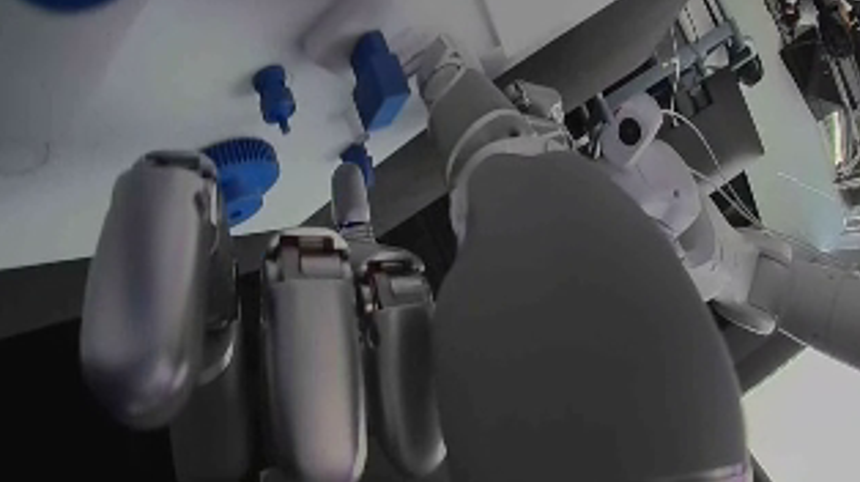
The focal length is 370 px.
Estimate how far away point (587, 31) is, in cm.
30.7
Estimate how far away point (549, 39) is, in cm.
26.1
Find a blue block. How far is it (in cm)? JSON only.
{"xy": [382, 86], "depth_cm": 12.7}
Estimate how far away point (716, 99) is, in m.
1.292
